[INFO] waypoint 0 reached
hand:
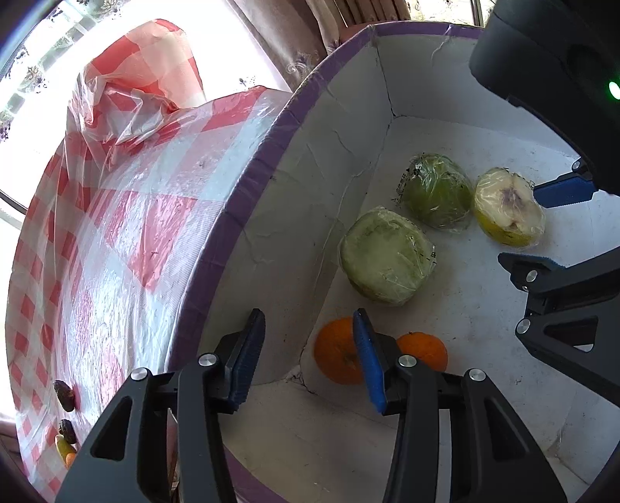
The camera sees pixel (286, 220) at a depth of 125 mm.
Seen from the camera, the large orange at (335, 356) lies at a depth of 129 mm.
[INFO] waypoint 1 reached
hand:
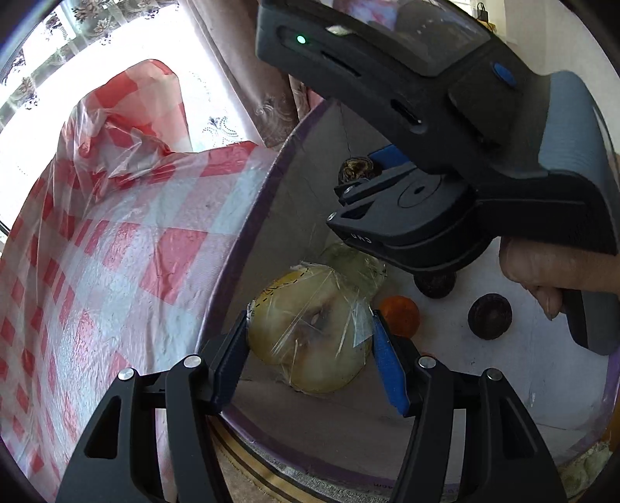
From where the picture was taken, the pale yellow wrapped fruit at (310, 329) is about 105 mm away.
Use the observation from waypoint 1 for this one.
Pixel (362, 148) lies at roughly 284 mm from the camera.
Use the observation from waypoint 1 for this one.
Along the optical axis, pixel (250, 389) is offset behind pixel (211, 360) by 55 mm.
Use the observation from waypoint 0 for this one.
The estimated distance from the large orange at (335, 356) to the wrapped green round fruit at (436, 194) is 127 mm.
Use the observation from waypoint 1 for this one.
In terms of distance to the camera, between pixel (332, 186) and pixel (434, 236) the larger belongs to pixel (332, 186).
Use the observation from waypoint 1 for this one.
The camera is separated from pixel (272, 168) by 162 mm.
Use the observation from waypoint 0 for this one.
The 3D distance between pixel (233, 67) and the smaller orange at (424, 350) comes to 1041 mm.
